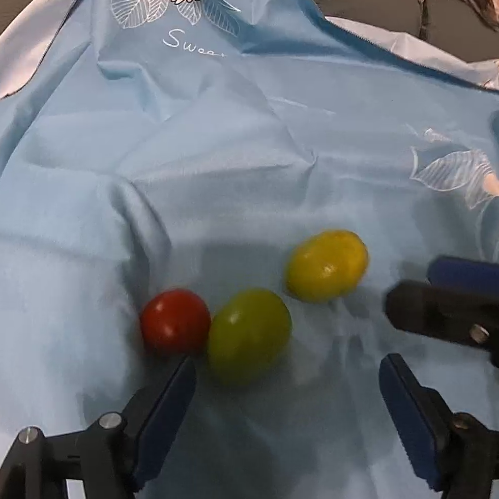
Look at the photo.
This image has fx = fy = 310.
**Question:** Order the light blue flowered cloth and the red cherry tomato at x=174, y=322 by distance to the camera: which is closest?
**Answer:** the red cherry tomato

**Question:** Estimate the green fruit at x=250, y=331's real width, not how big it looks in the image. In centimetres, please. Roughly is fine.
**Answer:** 4 cm

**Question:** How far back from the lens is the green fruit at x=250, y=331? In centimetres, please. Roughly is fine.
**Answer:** 12 cm

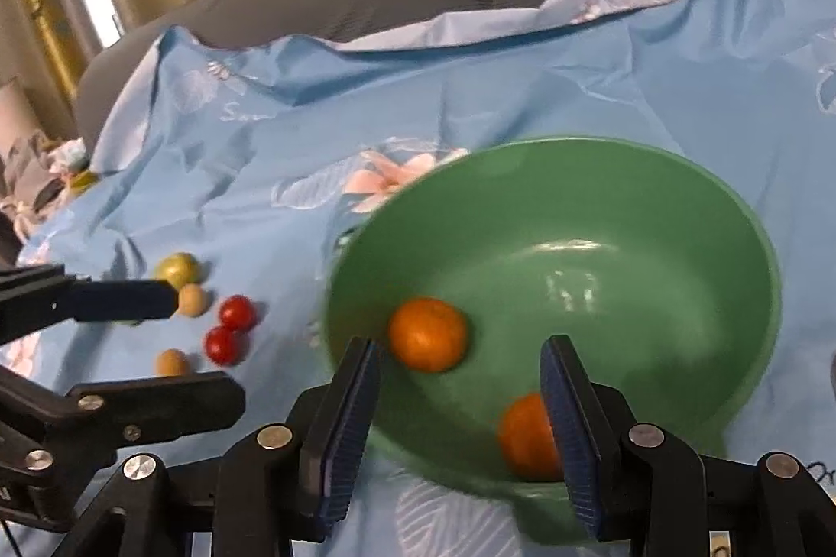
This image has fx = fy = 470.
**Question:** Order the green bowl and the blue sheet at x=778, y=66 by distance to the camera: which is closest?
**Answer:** the green bowl

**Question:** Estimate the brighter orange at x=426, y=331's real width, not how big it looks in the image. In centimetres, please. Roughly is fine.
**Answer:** 4 cm

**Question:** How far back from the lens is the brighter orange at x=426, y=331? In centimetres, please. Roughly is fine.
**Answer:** 24 cm

